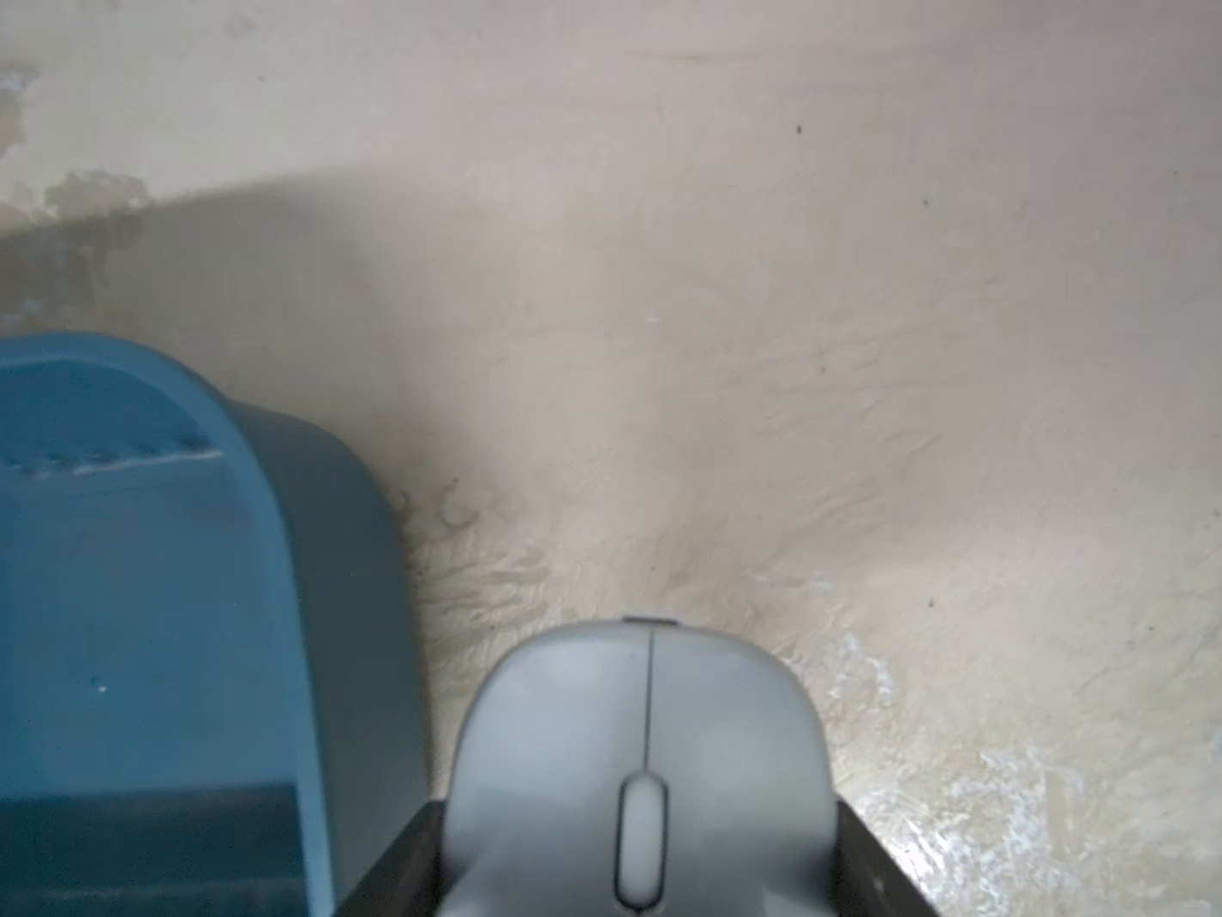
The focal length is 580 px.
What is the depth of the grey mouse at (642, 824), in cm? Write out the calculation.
Physical span ≈ 5.2 cm
Endpoints: (443, 824), (835, 824)
Span in the image = 835 - 443 = 392 px
Distance = focal length × physical span / span in the image = 580 × 5.2 / 392 = 7.7 cm
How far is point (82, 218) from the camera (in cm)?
18.9
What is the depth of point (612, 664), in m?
0.080
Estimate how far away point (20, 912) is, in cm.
19.1
